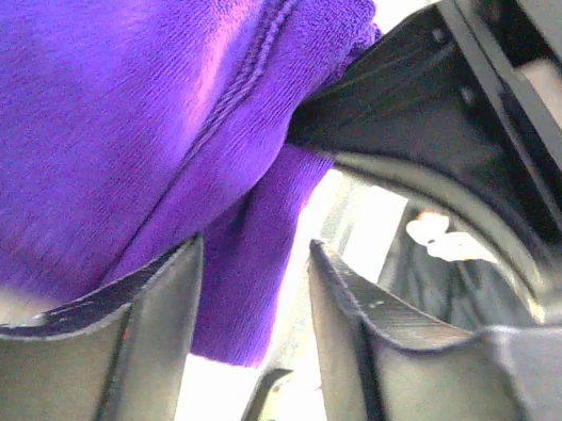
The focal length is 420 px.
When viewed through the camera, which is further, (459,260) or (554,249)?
(459,260)

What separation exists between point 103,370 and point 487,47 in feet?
0.420

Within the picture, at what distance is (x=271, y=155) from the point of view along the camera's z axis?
5.97 inches

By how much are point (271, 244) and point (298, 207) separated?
1.8 centimetres

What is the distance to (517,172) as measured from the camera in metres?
0.108

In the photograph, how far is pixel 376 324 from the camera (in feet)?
0.252

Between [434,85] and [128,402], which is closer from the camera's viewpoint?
[128,402]

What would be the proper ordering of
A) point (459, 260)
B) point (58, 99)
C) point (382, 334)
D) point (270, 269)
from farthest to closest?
point (459, 260) → point (270, 269) → point (58, 99) → point (382, 334)

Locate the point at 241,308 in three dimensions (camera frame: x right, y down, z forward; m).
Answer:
(-0.014, 0.036, 0.152)

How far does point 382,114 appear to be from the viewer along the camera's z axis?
14.7 cm

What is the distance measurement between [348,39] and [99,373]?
0.139m

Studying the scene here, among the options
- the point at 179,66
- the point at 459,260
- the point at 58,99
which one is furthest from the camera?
the point at 459,260

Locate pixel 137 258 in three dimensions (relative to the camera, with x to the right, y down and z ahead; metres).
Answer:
(-0.046, 0.015, 0.133)

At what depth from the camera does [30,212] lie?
0.100m

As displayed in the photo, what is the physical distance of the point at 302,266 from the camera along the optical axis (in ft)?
1.116

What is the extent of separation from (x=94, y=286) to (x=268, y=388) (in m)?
0.257

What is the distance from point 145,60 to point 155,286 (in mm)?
61

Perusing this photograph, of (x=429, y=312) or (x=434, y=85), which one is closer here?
(x=434, y=85)

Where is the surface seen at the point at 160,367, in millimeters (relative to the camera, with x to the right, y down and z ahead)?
(-29, 38, 102)

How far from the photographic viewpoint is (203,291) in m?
0.155

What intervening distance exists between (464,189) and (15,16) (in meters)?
0.113

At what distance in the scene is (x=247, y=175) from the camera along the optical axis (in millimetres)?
145

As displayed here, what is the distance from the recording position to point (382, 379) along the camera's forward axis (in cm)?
5.5
